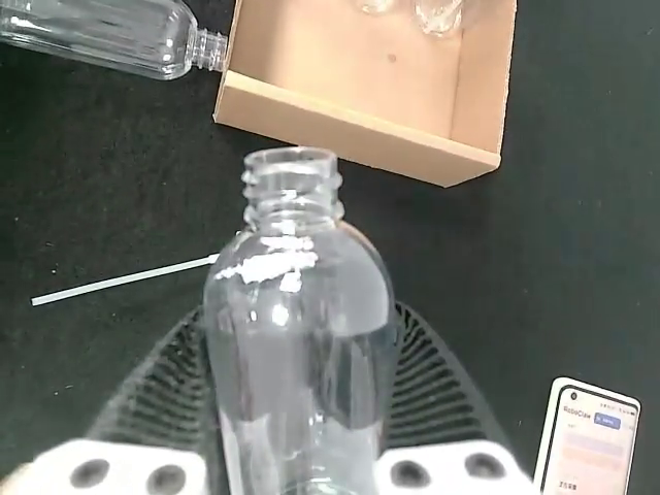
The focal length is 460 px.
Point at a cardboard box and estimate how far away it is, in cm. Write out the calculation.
Location: (352, 128)
Edges: (226, 69), (507, 96)
Apparent size = √((507 - 226)² + (96 - 69)²) = 282 px
Physical size ≈ 15.3 cm
Depth = focal length × physical size / apparent size = 460 × 15.3 / 282 = 25.0 cm
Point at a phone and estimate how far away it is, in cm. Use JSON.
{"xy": [593, 437], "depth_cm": 31.2}
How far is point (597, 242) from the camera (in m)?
0.329
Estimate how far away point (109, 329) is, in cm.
22.9
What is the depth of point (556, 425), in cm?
30.3
